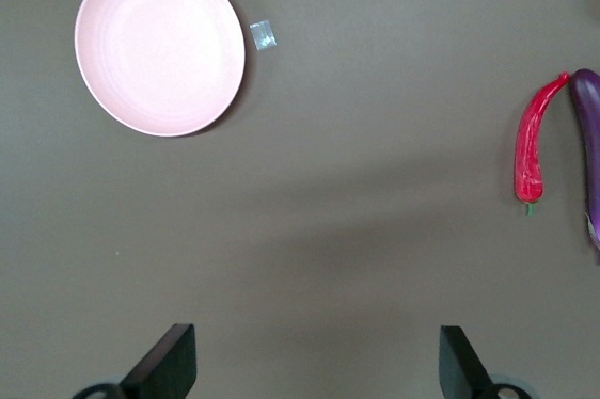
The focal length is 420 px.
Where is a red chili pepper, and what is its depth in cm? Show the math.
Position in the image: (527, 168)
Endpoints: (521, 200), (548, 84)
Size in pixels = √((548 - 521)² + (200 - 84)²) = 119 px
True size ≈ 14.3 cm
Distance = focal length × true size / size in pixels = 420 × 14.3 / 119 = 50.5 cm
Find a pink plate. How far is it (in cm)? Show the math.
Position in the image: (160, 40)
Endpoints: (75, 47), (243, 47)
Size in pixels = 243 - 75 = 168 px
True size ≈ 19.2 cm
Distance = focal length × true size / size in pixels = 420 × 19.2 / 168 = 48.0 cm
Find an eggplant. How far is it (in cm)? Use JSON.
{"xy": [594, 101], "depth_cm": 46.4}
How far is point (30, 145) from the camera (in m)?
0.525
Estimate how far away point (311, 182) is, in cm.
52.7
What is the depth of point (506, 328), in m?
0.565
